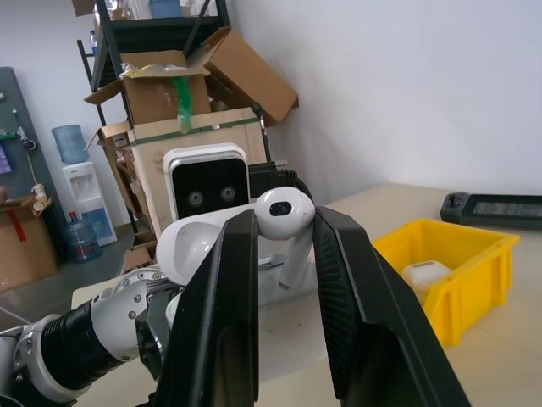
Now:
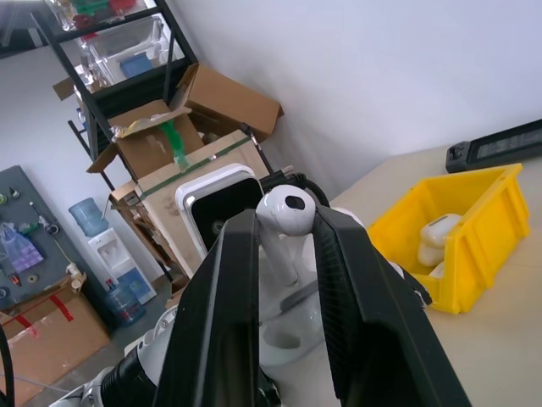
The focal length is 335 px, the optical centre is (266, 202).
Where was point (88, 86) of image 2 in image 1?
[110, 11]
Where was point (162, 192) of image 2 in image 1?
[155, 146]
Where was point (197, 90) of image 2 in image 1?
[221, 54]
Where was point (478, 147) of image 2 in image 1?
[476, 202]
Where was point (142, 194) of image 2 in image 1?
[134, 141]
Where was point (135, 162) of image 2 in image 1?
[137, 106]
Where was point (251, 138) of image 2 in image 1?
[260, 120]
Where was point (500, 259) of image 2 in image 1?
[471, 321]
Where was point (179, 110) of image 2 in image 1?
[197, 69]
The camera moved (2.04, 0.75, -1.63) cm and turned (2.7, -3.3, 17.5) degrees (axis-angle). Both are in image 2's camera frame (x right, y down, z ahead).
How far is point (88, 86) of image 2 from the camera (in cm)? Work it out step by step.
Same point in image 1: (110, 11)
Lens distortion: small
Without the rotation = (110, 11) rotated by (-2.7, 3.3, -17.5) degrees = (91, 86)
Parallax in x = 91 − 88 = 3 px, too small to triangulate
Depth by eye ≈ 136.9 cm
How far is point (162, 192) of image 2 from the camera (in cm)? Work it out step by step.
Same point in image 1: (155, 146)
Lens distortion: small
Without the rotation = (155, 146) rotated by (-2.7, 3.3, -17.5) degrees = (167, 195)
Parallax in x = 167 − 162 = 5 px, too small to triangulate
Depth by eye ≈ 106.9 cm
